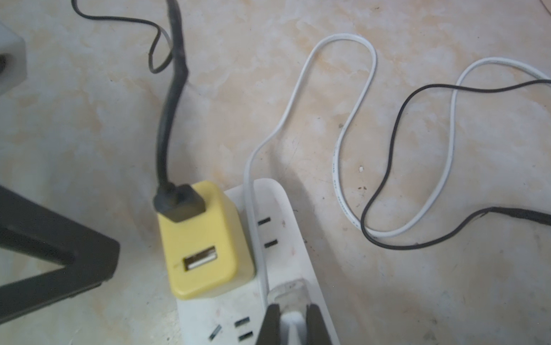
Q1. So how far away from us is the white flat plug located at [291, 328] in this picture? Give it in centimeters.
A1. approximately 8.0 cm

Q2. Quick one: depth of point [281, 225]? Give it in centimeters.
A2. approximately 13.6 cm

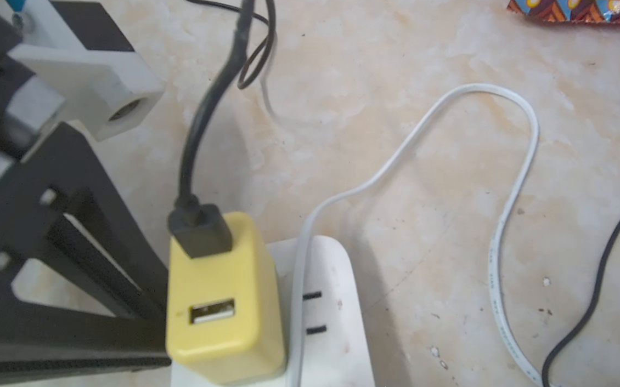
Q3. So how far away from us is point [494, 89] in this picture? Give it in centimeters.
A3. approximately 22.4 cm

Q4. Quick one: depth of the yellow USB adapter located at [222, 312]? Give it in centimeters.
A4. approximately 9.6 cm

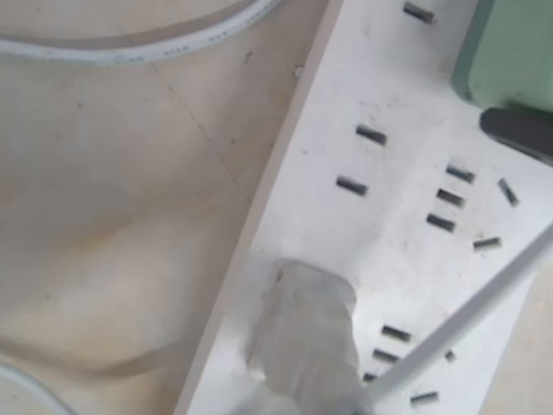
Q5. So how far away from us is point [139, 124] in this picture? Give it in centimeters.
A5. approximately 14.7 cm

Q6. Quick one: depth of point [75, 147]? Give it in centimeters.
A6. approximately 14.7 cm

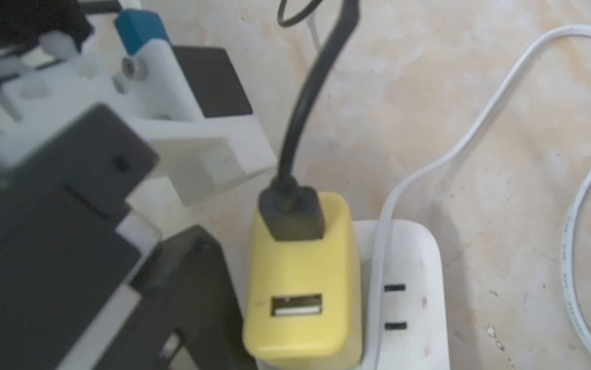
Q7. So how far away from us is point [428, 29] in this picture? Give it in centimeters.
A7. approximately 21.3 cm

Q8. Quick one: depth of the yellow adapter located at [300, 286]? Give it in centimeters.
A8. approximately 10.2 cm

